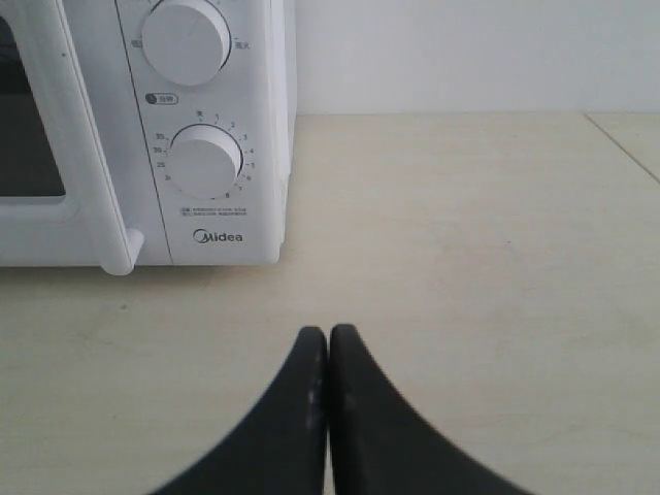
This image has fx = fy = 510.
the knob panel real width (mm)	45
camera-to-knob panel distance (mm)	317
